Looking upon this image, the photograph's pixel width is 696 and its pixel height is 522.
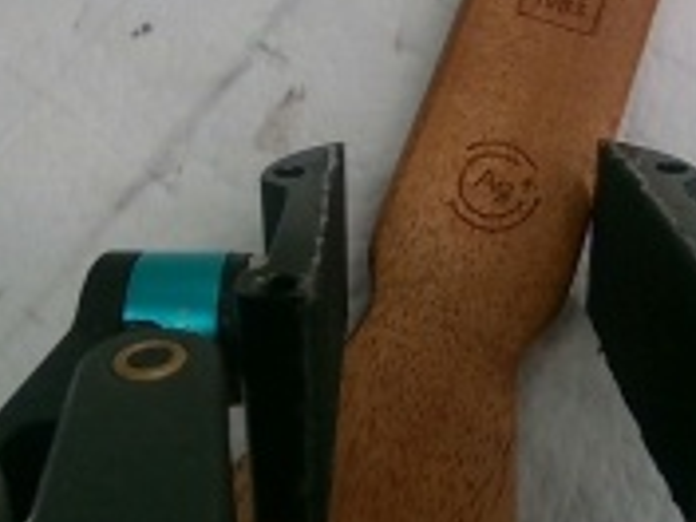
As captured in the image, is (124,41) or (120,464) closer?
(120,464)

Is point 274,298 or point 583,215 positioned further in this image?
point 583,215

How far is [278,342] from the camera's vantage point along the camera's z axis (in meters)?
0.069

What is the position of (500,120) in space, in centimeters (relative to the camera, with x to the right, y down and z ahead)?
(1.9, -1.7, 10.4)

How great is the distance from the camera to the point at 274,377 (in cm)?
7.0

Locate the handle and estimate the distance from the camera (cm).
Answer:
(472, 306), 10.2 cm

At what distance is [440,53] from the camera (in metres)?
0.116

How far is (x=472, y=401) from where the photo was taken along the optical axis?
0.325 ft

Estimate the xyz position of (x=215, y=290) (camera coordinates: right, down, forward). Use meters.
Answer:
(-0.012, 0.002, 0.077)

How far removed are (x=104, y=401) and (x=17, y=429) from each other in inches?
0.42

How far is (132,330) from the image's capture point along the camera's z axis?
7.7 centimetres

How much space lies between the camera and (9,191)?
11.6 centimetres

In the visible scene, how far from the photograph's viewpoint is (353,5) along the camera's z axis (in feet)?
0.389

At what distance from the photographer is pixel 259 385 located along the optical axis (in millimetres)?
71

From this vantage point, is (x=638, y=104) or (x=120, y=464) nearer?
(x=120, y=464)

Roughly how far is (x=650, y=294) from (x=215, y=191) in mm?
59

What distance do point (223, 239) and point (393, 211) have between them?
23mm

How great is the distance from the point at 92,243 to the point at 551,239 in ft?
0.192
